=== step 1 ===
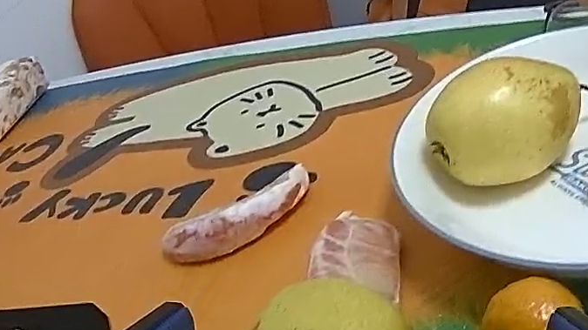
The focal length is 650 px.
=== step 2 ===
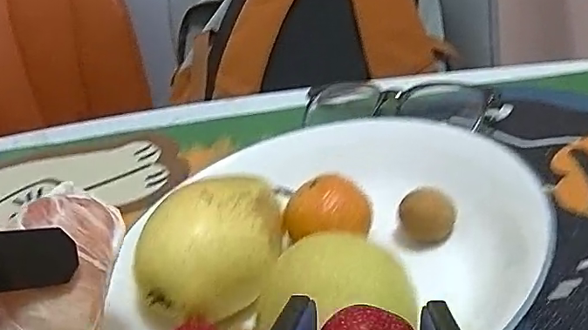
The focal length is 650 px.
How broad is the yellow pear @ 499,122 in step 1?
7.5 centimetres
